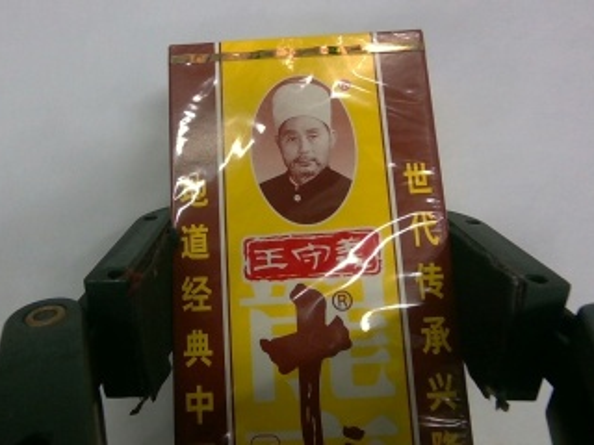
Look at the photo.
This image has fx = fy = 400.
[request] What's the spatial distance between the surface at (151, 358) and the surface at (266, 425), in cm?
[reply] It comes to 2.3 cm.
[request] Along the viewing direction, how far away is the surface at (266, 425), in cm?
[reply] It's about 7.0 cm away.
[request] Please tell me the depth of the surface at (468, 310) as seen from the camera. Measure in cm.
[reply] Roughly 7.4 cm from the viewpoint.
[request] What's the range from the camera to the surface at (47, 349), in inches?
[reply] It's about 2.0 in away.
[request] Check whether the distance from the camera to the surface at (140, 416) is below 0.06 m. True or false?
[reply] false
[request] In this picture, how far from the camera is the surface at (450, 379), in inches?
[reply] Somewhere near 2.9 in.
